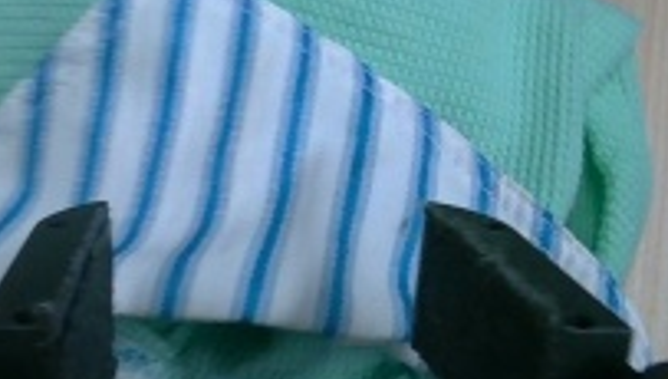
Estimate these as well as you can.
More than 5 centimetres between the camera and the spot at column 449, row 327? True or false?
true
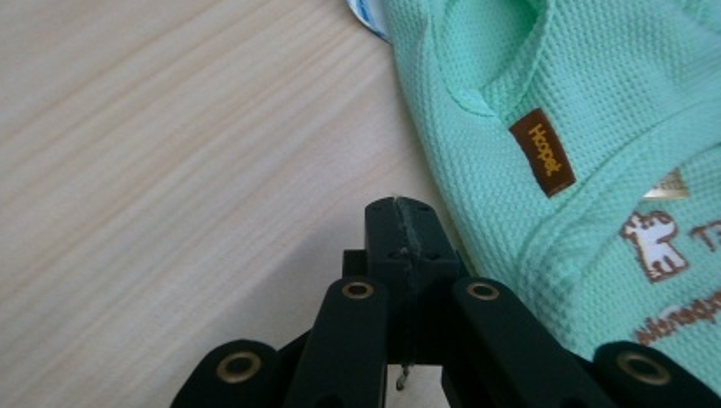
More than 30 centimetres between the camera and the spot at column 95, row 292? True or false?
false
